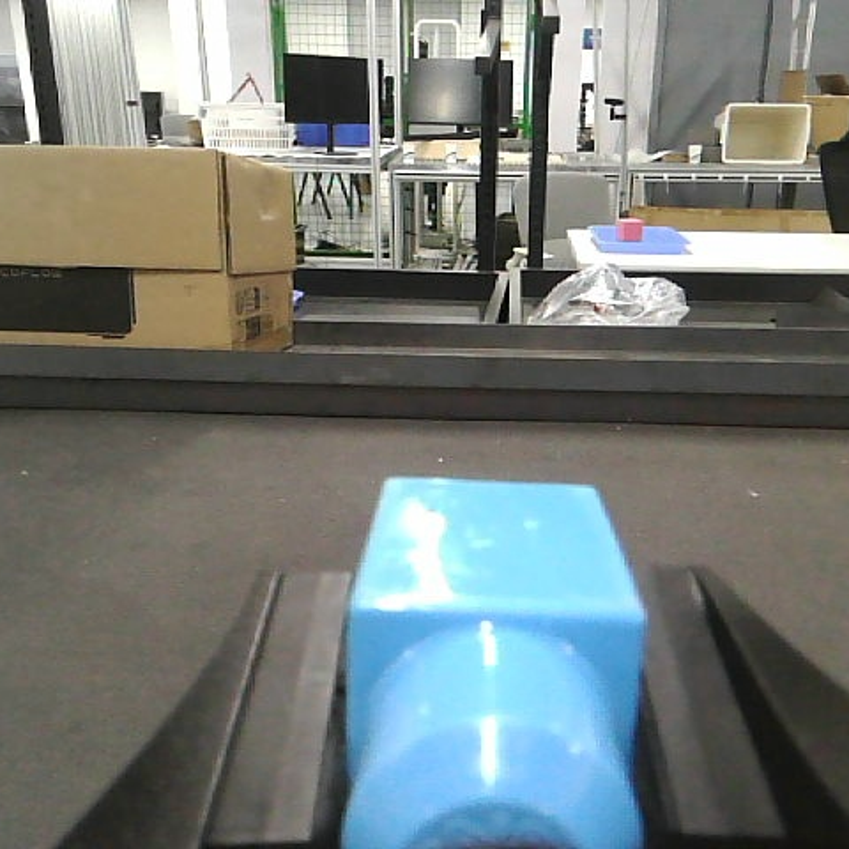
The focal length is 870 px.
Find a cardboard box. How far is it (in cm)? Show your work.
Position in the image: (27, 305)
Opposite edges: (102, 344), (104, 268)
Apparent span = sqrt((104 - 102)^2 + (344 - 268)^2) = 76 px
True span: about 8.7 cm
Distance from the camera = focal length * true span / apparent span = 870 * 8.7 / 76 = 99.6 cm
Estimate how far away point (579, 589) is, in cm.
9.1
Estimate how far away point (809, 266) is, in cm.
207.4
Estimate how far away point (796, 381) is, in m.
0.957
